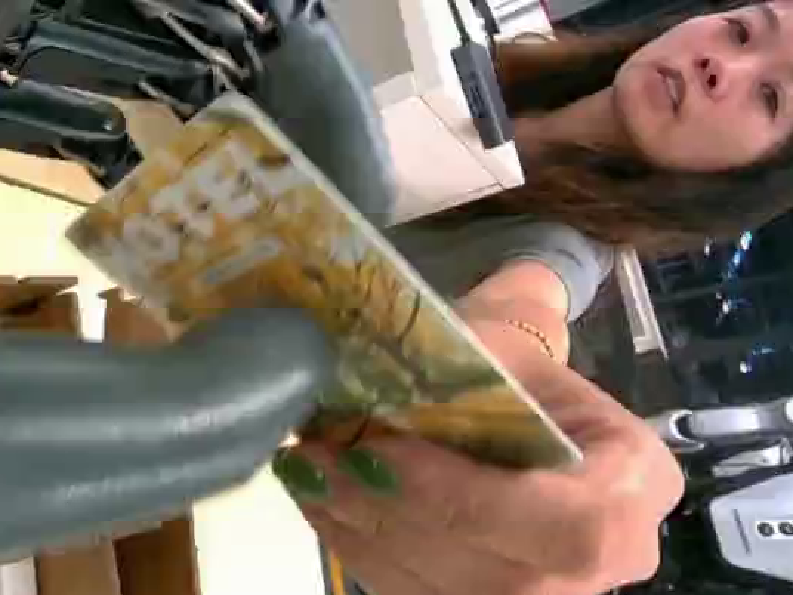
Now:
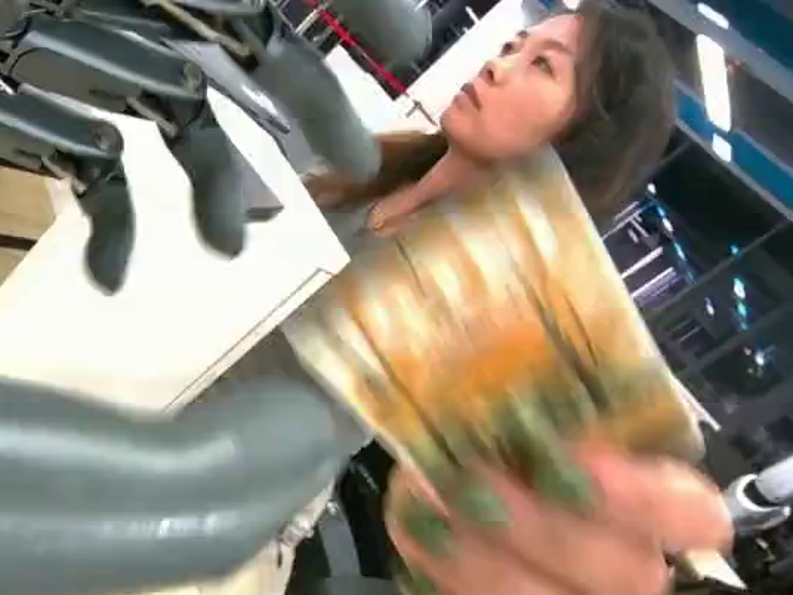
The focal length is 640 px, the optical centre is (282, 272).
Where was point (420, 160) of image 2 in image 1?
[565, 76]
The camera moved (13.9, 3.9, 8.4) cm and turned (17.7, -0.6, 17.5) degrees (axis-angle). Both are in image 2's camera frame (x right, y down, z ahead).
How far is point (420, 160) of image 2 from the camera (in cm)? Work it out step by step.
In image 1: (565, 76)
Lens distortion: small
With the camera's turn undone = (565, 76) rotated by (-17.7, 0.6, -17.5) degrees = (516, 205)
Shift in x = 516 - 420 = 96 px
Pixels from centre = 516 - 282 = 234 px
Depth = (focal length * move right - pixels from centre * move ahead) / shift = (640 * 13.9 - 234 * 8.4) / 96 = (8896 - 1965.6) / 96 = 6930.4 / 96 = 72.2 cm
